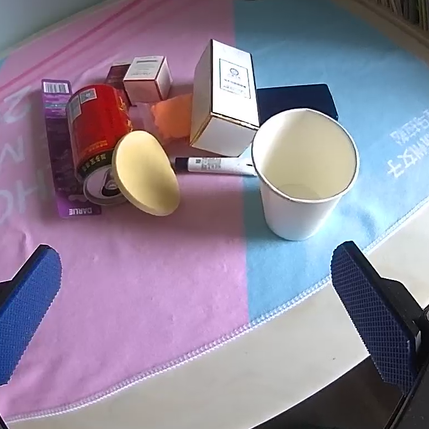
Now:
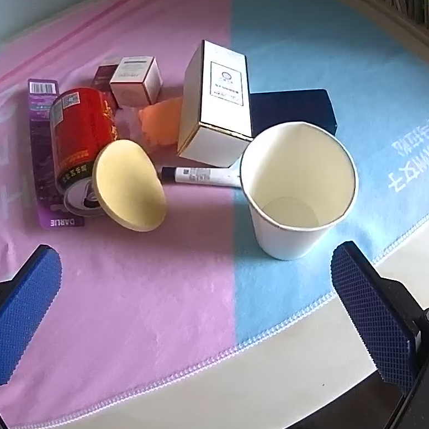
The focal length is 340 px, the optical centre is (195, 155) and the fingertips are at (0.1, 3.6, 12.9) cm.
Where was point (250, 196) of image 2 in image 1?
[262, 174]
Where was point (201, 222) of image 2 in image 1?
[213, 208]
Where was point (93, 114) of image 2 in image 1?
[109, 108]
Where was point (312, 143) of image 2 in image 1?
[316, 127]
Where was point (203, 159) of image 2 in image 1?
[214, 149]
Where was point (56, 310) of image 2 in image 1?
[69, 299]
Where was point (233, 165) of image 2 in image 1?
[242, 155]
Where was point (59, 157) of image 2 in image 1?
[78, 148]
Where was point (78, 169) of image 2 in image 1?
[98, 158]
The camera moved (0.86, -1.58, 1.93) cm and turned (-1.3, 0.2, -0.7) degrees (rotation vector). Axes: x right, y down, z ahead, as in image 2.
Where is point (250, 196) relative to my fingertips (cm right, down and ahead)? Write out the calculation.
In image 1: (262, 174)
Lens distortion: small
Corrected for the turn = (262, 174) rotated by (1.3, -0.2, 0.7) degrees = (261, 167)
Parallax in y = 167 - 196 = -29 px
Pixels from centre = 167 - 155 = 12 px
Depth = (focal length × move down - pixels from centre × move ahead) / parallax = (340 × (-1.58) - 12 × 1.93) / (-29) = (-537.2 - 23.16) / (-29) = -560.36 / (-29) = 19.3 cm
Right of the camera = (x - centre x) × depth / focal length = (250 - 195) × 19.3 / 340 = 3.1 cm
Down from the camera = (y - centre y) × depth / focal length = (196 - 155) × 19.3 / 340 = 2.3 cm
From the fingertips = (right, down, depth) - fingertips = (3.1, 2.3, 19.3) - (0.1, 3.6, 12.9) = (3.0, -1.3, 6.4) cm
Between the fingers? no
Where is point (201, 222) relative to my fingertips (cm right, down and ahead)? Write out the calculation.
In image 1: (213, 208)
Lens distortion: small
Corrected for the turn = (213, 208) rotated by (1.3, -0.2, 0.7) degrees = (211, 200)
Parallax in y = 200 - 222 = -22 px
Pixels from centre = 200 - 155 = 45 px
Depth = (focal length × move down - pixels from centre × move ahead) / parallax = (340 × (-1.58) - 45 × 1.93) / (-22) = (-537.2 - 86.85) / (-22) = -624.05 / (-22) = 28.4 cm
Right of the camera = (x - centre x) × depth / focal length = (201 - 195) × 28.4 / 340 = 0.5 cm
Down from the camera = (y - centre y) × depth / focal length = (222 - 155) × 28.4 / 340 = 5.6 cm
From the fingertips = (right, down, depth) - fingertips = (0.5, 5.6, 28.4) - (0.1, 3.6, 12.9) = (0.4, 2.0, 15.5) cm
Between the fingers? no
